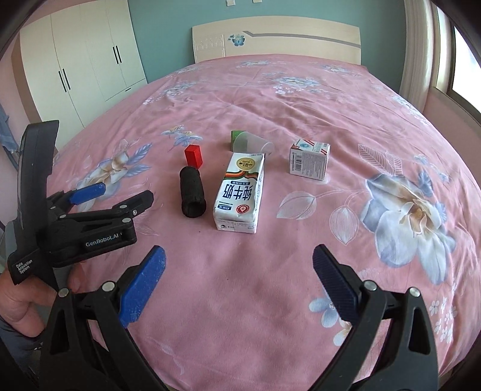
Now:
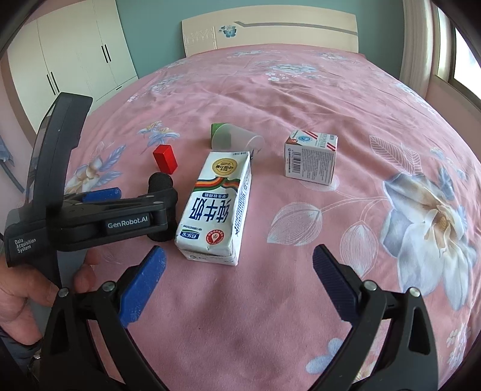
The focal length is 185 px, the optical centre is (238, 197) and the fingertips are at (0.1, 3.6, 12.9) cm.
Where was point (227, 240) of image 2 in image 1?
[251, 210]
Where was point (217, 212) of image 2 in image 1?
[243, 194]
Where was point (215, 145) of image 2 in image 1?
[235, 148]
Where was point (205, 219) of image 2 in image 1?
[234, 198]
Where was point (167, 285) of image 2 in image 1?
[202, 249]
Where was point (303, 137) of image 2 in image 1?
[303, 144]
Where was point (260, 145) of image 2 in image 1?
[271, 149]
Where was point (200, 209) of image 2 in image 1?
[230, 191]
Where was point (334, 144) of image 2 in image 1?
[326, 150]
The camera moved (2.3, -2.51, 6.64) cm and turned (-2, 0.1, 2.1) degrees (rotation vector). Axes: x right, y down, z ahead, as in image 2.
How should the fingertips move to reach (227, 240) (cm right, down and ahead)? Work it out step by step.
Match in image 1: (251, 210)
Lens distortion: small
Corrected for the turn = (251, 210) rotated by (2, -0.1, -2.1) degrees = (251, 203)
Disparity in y = 203 - 240 = -37 px
Pixels from centre = 203 - 197 = 6 px
Depth = (focal length × move down - pixels from centre × move ahead) / disparity = (185 × (-2.51) - 6 × 6.64) / (-37) = (-464.35 - 39.84) / (-37) = -504.19 / (-37) = 13.6 cm
Right of the camera = (x - centre x) × depth / focal length = (227 - 238) × 13.6 / 185 = -0.8 cm
Down from the camera = (y - centre y) × depth / focal length = (240 - 197) × 13.6 / 185 = 3.2 cm
From the fingertips = (right, down, depth) - fingertips = (-0.8, 3.2, 13.6) - (0.1, 3.6, 12.9) = (-0.9, -0.4, 0.7) cm
If I closed now, would that point be between the fingertips? maybe
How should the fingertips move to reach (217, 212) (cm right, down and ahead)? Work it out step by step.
Match in image 1: (243, 194)
Lens distortion: small
Corrected for the turn = (243, 194) rotated by (2, -0.1, -2.1) degrees = (242, 187)
Disparity in x = 242 - 217 = 25 px
Pixels from centre = 242 - 238 = 4 px
Depth = (focal length × move right - pixels from centre × move ahead) / disparity = (185 × 2.3 - 4 × 6.64) / 25 = (425.5 - 26.56) / 25 = 398.94 / 25 = 16.0 cm
Right of the camera = (x - centre x) × depth / focal length = (217 - 238) × 16.0 / 185 = -1.8 cm
Down from the camera = (y - centre y) × depth / focal length = (212 - 197) × 16.0 / 185 = 1.3 cm
From the fingertips = (right, down, depth) - fingertips = (-1.8, 1.3, 16.0) - (0.1, 3.6, 12.9) = (-1.9, -2.3, 3.1) cm
If I closed now, would that point be between the fingertips? no
